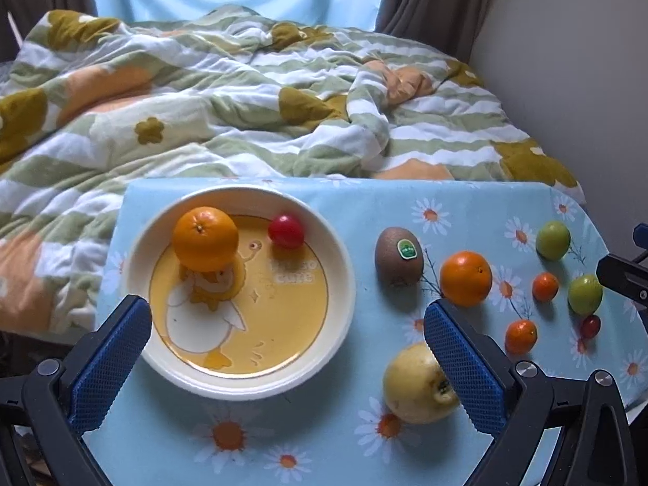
Tell me if the orange seen at (205, 234) would slide into a 100 millimeters opening without touching the sides.
A: Yes
B: No
A

Could you tell me how far apart the orange seen at (205, 234) and the kiwi seen at (398, 258) really are?
A: 316 millimeters
B: 172 millimeters
B

